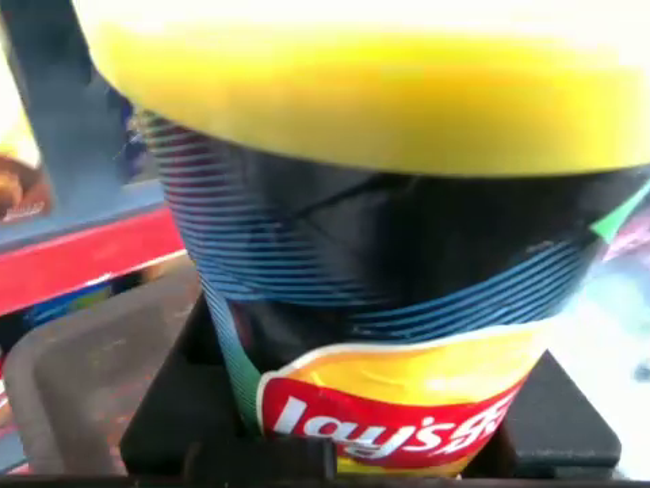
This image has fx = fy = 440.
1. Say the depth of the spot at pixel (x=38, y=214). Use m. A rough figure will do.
0.29m
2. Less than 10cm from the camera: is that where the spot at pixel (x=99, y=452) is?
No
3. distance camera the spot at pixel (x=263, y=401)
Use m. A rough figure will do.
0.07m
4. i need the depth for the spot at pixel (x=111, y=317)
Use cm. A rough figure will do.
34cm
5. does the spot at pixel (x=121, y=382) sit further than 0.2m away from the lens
Yes
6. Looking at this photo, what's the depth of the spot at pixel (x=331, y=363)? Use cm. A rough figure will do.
6cm
